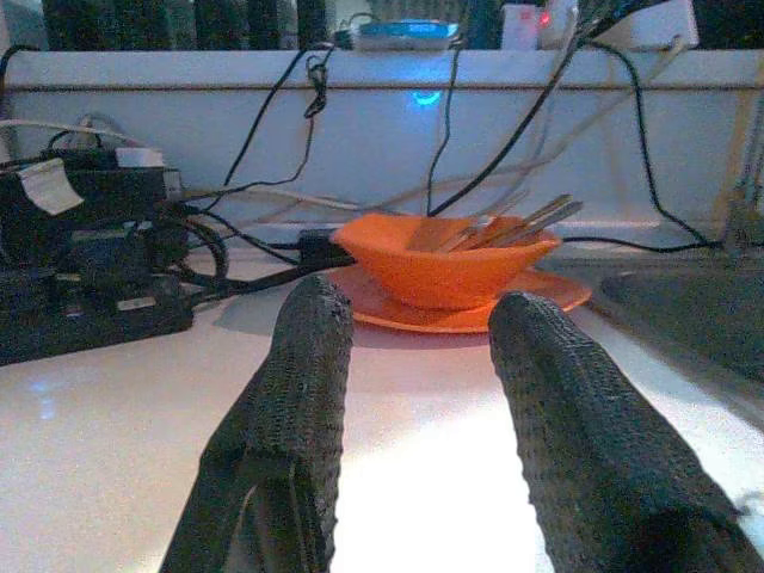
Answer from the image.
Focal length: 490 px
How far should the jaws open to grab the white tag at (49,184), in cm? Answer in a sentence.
The white tag at (49,184) is approximately 4.0 centimeters in width.
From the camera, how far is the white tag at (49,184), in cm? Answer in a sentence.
The white tag at (49,184) sits 45.6 centimeters from the camera.
